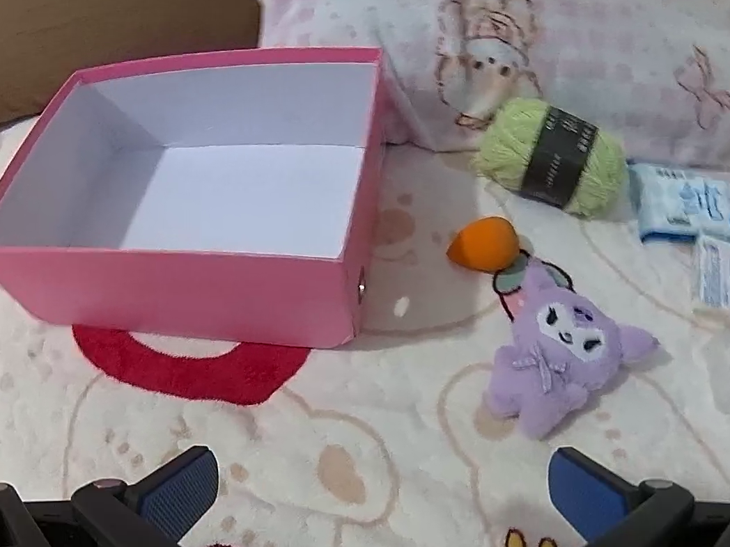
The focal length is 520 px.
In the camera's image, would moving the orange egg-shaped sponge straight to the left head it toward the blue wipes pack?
No.
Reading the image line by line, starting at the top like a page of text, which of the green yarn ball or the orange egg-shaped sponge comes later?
The orange egg-shaped sponge.
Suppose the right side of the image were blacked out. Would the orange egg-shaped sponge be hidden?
Yes.
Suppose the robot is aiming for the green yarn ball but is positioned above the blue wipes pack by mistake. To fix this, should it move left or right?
Left.
